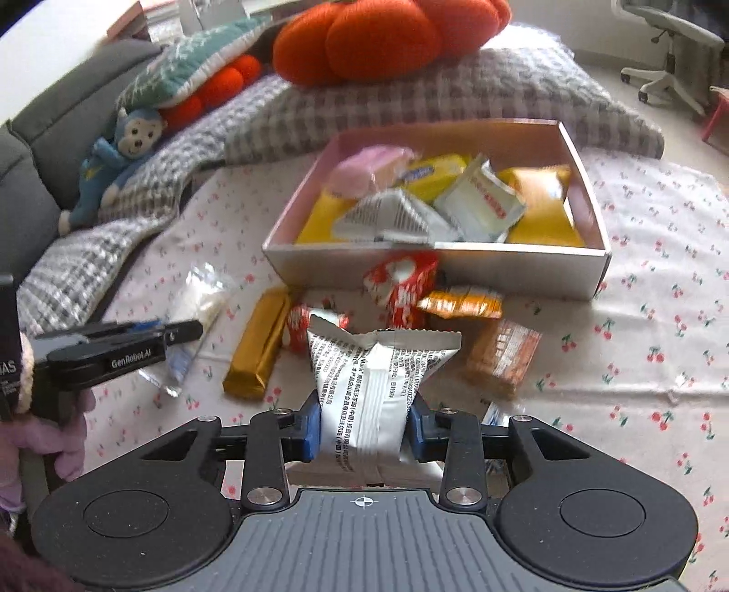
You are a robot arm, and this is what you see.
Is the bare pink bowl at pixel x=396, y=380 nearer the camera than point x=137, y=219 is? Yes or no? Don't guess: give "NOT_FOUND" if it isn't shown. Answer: NOT_FOUND
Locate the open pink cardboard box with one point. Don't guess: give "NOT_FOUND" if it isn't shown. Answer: x=588, y=269
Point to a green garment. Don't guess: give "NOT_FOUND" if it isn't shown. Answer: NOT_FOUND
